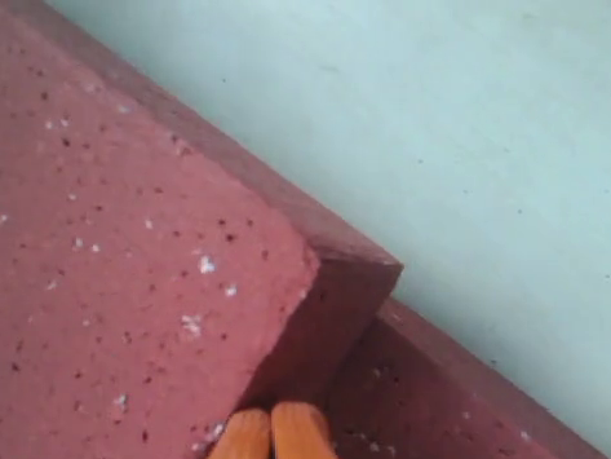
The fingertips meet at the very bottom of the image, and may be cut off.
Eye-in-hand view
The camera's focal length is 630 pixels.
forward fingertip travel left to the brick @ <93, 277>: 1.5 cm
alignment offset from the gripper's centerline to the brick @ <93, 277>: 3.5 cm left, 3.0 cm up
